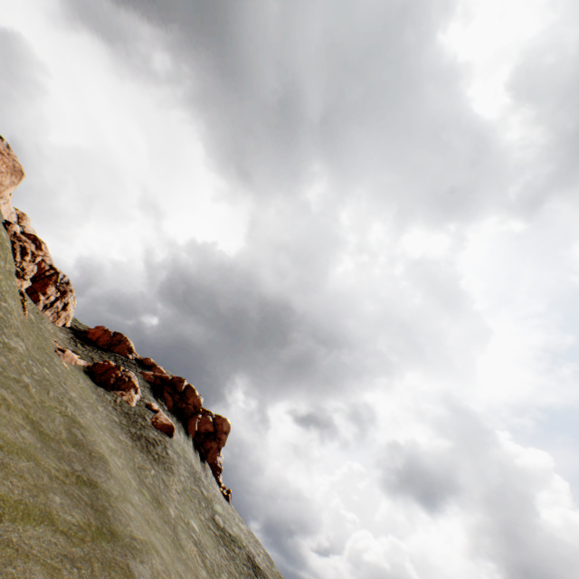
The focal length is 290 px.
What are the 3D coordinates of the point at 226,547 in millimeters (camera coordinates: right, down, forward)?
(-5420, 22263, 24953)

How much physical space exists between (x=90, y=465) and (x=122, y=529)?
4.33 meters

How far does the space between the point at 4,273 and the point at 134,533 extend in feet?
77.0

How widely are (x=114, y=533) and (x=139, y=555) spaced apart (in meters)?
1.31

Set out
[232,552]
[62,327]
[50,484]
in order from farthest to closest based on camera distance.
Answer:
[62,327]
[232,552]
[50,484]

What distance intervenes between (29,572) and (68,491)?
4.71 meters

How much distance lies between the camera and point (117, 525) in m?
12.0

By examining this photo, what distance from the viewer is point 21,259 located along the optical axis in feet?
96.0

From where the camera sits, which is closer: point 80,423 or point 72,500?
point 72,500

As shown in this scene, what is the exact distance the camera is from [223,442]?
4950 cm

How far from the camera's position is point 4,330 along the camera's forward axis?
18500mm

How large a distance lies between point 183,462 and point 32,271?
26.0 m

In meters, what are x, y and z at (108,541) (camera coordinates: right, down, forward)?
(-6.72, 9.33, 10.72)

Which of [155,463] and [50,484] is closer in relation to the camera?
[50,484]

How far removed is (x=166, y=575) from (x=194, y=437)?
32621mm

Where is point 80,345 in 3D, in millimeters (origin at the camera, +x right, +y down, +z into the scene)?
(-27327, 7291, 37938)

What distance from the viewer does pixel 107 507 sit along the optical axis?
1256 centimetres

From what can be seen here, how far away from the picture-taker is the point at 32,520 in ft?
29.0

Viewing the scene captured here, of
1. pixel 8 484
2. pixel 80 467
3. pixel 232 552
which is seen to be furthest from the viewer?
pixel 232 552

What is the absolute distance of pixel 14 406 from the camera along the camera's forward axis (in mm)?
13320

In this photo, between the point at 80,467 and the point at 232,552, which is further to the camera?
the point at 232,552

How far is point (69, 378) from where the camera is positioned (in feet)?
81.0

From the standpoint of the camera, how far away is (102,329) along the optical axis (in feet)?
150
